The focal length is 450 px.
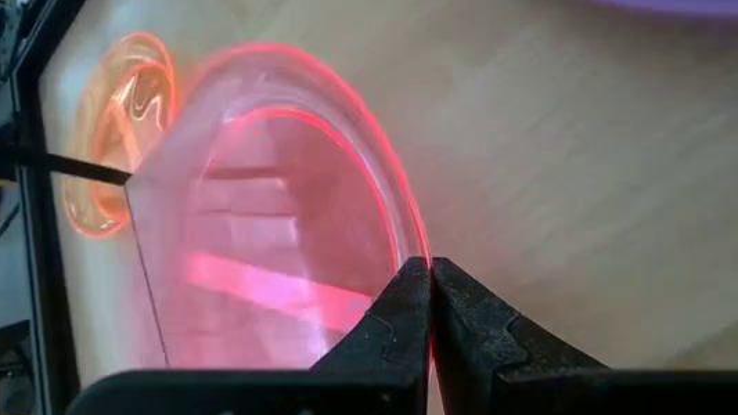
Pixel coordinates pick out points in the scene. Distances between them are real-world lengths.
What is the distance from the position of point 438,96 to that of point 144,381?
0.130m

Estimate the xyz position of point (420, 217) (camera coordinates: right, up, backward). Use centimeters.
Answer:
(1.6, -0.3, -14.0)

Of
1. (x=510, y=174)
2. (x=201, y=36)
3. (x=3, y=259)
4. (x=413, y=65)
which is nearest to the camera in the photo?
(x=510, y=174)

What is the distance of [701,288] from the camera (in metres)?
0.099

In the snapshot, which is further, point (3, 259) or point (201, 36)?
point (3, 259)

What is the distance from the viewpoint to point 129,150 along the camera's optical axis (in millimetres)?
350

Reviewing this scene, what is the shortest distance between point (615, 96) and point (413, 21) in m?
0.075

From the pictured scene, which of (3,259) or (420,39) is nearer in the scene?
(420,39)

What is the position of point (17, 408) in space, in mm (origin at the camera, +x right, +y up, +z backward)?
(-1743, -1000, -2289)

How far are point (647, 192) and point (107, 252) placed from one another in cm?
35.9

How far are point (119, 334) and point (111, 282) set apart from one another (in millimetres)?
40

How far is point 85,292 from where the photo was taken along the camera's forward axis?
0.355 metres

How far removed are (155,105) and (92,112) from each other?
100mm

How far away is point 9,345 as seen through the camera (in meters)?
2.228

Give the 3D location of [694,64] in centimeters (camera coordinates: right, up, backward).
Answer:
(8.0, 3.5, -10.6)

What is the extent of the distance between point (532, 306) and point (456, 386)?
1.98 inches

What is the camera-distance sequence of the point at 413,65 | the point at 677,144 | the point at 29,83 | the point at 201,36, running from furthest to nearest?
the point at 29,83, the point at 201,36, the point at 413,65, the point at 677,144

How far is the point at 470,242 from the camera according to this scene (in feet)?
0.440

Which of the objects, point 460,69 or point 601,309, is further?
point 460,69

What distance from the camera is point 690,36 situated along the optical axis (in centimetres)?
10.8

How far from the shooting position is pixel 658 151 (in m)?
0.108

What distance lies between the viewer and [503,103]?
5.30 inches

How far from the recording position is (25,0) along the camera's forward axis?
0.503 meters
